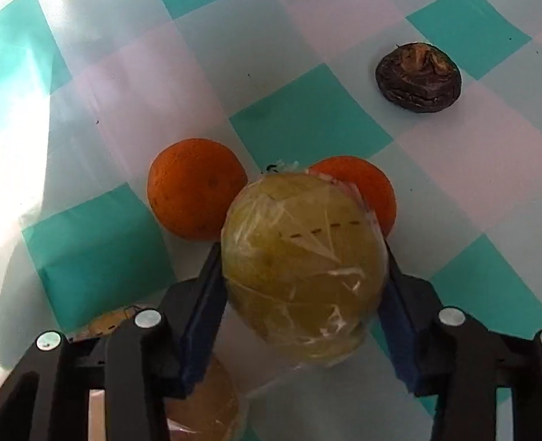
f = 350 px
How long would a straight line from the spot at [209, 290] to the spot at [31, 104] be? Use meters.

Approximately 0.127 meters.

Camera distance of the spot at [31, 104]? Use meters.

I'd say 0.134 meters.

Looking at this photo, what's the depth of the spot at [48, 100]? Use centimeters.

The depth is 13.6 centimeters.

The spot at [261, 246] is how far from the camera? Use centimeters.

Somewhere near 8.7 centimeters.

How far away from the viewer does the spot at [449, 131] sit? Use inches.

The spot at [449, 131] sits about 5.3 inches away.

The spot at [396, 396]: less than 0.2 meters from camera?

Yes.

